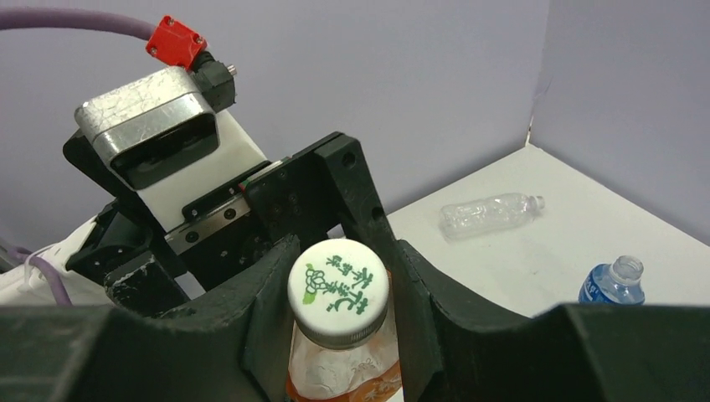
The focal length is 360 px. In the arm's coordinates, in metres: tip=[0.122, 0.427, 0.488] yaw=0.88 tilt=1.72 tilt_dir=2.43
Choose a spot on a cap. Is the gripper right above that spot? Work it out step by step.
Cap: pixel (338, 280)
Spot straight below the gripper: below the image
Offset right in the image ≈ 0.004 m
Offset up in the image ≈ -0.037 m (as if seen from straight overhead; perspective puts the point's pixel above the landing spot)
Image right, in the arm's axes = (cos(yaw), sin(yaw)) = (cos(0.88), sin(0.88)) = (0.637, 0.771)
Image up, in the arm's axes = (-sin(yaw), cos(yaw)) = (-0.771, 0.637)
Move = offset right * image right + offset up * image up = 0.004 * (0.637, 0.771) + (-0.037) * (-0.771, 0.637) = (0.031, -0.020) m
Goal = tip + move = (0.122, 0.427) + (0.031, -0.020) = (0.153, 0.407) m
Distance to move = sqrt(0.031^2 + (-0.020)^2) = 0.037 m
Lined up (within 0.02 m)? 0.037 >= 0.02, so no
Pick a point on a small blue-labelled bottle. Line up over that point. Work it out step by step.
Small blue-labelled bottle: pixel (612, 284)
Spot straight below the gripper: below the image
Offset right in the image ≈ 0.270 m
Offset up in the image ≈ 0.162 m
Image right, in the arm's axes = (cos(yaw), sin(yaw)) = (cos(0.88), sin(0.88)) = (0.637, 0.771)
Image up, in the arm's axes = (-sin(yaw), cos(yaw)) = (-0.771, 0.637)
Move = offset right * image right + offset up * image up = 0.270 * (0.637, 0.771) + 0.162 * (-0.771, 0.637) = (0.047, 0.311) m
Goal = tip + move = (0.122, 0.427) + (0.047, 0.311) = (0.169, 0.738) m
Distance to move = sqrt(0.047^2 + 0.311^2) = 0.315 m
Lined up before moving (within 0.02 m)? 0.315 >= 0.02, so no
